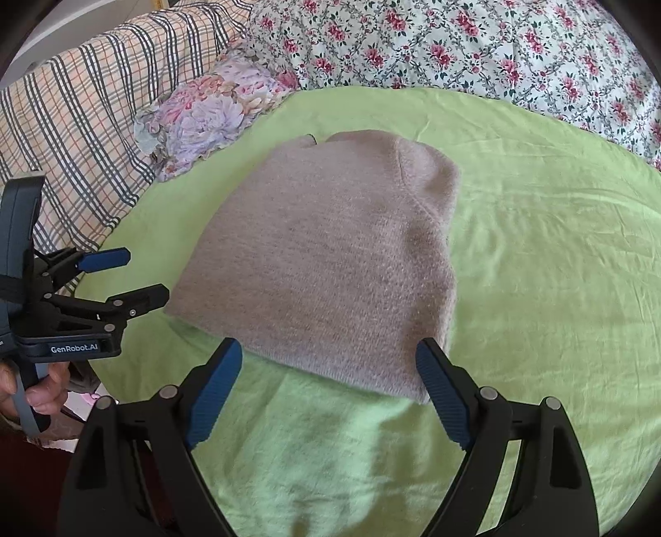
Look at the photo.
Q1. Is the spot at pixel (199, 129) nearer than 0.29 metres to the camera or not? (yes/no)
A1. no

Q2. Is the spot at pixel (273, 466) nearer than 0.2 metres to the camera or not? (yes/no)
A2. yes

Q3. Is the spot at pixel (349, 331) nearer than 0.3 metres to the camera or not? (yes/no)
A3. yes

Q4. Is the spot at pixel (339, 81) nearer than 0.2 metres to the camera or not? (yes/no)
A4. no

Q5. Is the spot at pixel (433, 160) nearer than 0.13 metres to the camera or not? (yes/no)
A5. no

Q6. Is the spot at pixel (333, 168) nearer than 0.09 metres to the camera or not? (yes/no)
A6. no

